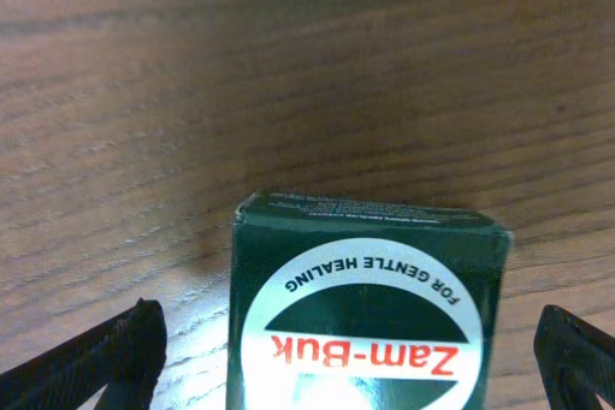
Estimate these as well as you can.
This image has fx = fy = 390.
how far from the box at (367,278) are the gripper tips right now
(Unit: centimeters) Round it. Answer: 2 cm.
